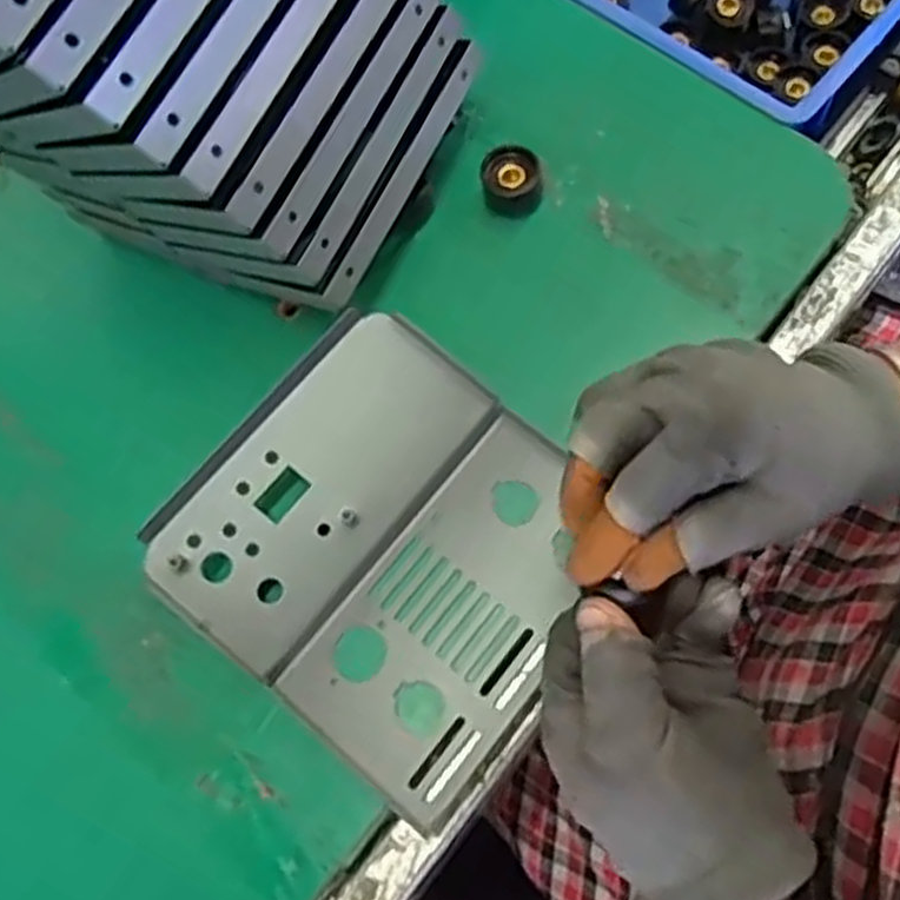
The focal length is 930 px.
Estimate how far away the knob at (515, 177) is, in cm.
47.7
